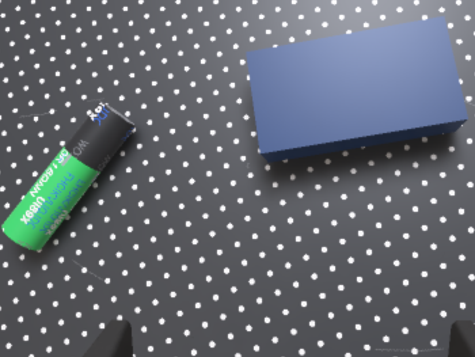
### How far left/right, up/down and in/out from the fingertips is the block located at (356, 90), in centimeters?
right by 2.8cm, up by 3.6cm, forward by 10.4cm

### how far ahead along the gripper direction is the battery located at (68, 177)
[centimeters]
10.8cm

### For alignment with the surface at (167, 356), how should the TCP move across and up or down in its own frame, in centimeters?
left by 4.7cm, down by 6.9cm

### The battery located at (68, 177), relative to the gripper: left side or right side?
left

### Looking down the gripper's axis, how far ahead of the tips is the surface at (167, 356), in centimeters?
8.7cm

